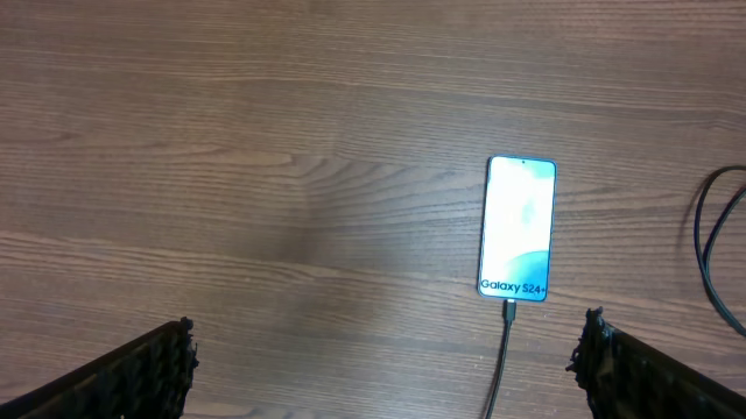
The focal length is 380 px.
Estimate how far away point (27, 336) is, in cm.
42.3
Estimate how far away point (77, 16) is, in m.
0.451
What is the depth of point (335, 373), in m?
0.417
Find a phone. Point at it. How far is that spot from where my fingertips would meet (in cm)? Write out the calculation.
Where the fingertips would meet: pixel (370, 344), depth ~ 9.5 cm
Phone: pixel (521, 176), depth ~ 42.2 cm
Ahead = object depth - fingertip depth = 42.2 - 9.5 = 32.7 cm
Right of the fingertips ~ 16.5 cm
Down from the fingertips ~ -7.2 cm
Straight-line distance = sqrt(ahead**2 + right**2 + down**2) = sqrt(32.7**2 + 16.5**2 + (-7.2)**2) = 37.3 cm
